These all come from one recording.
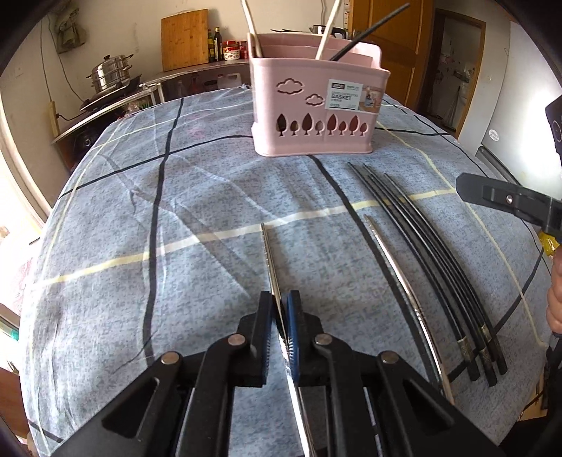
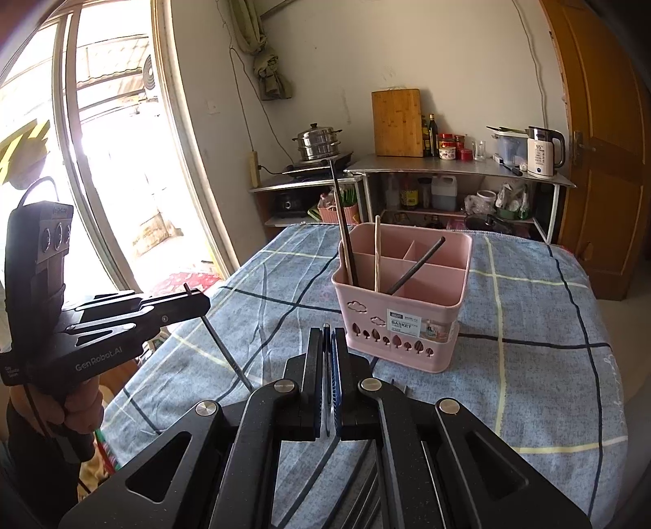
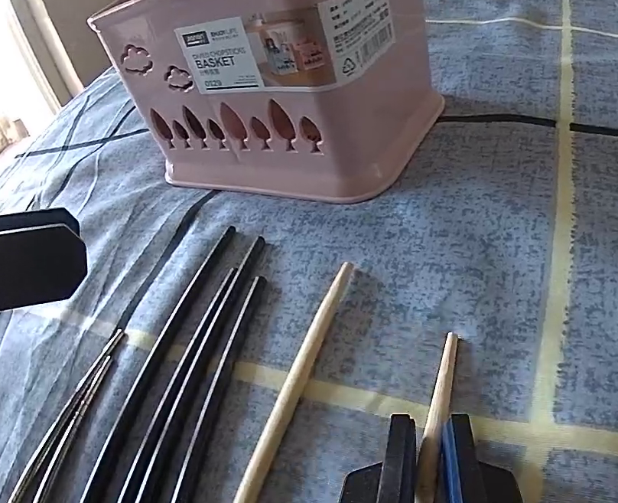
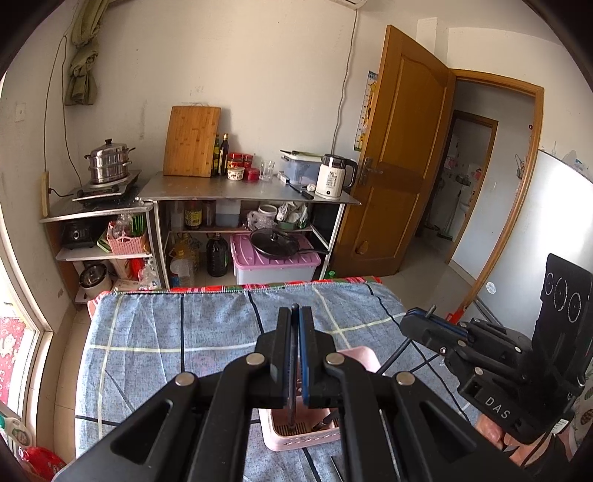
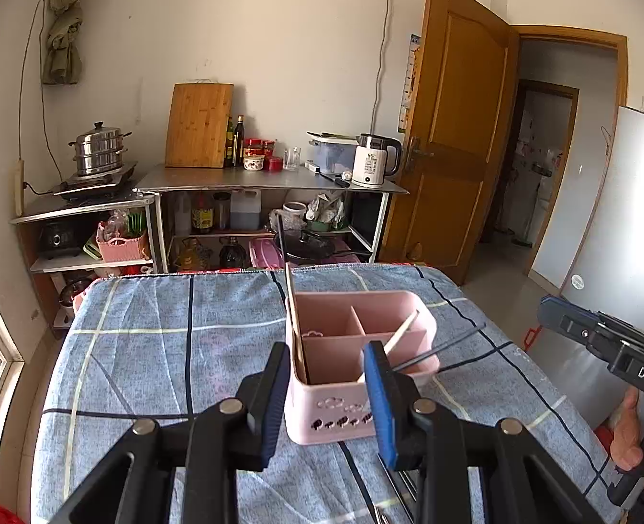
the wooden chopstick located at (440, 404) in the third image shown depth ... 12.1 centimetres
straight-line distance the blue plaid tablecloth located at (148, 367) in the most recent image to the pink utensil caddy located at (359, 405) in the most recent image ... 27.9 centimetres
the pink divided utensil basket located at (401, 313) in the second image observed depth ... 25.0 centimetres
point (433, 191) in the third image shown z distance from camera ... 18.8 centimetres
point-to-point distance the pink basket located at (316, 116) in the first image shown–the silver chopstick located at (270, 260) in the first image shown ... 15.9 centimetres
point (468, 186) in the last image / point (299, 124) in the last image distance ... 106.3 centimetres
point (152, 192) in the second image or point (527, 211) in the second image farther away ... point (152, 192) in the second image
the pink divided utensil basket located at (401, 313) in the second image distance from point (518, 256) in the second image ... 35.8 centimetres
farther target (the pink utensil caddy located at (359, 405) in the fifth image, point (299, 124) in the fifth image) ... point (299, 124) in the fifth image
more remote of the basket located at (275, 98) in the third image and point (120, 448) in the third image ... the basket located at (275, 98) in the third image
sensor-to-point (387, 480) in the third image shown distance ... 8.6 centimetres
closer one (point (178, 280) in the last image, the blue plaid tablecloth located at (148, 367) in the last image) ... the blue plaid tablecloth located at (148, 367) in the last image
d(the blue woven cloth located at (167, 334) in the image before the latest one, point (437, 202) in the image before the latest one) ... 377.7 centimetres
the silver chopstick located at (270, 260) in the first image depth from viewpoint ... 14.3 centimetres
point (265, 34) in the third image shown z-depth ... 16.2 centimetres
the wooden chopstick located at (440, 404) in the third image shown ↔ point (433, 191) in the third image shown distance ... 9.6 centimetres
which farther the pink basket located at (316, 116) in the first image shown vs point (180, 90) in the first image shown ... point (180, 90) in the first image shown
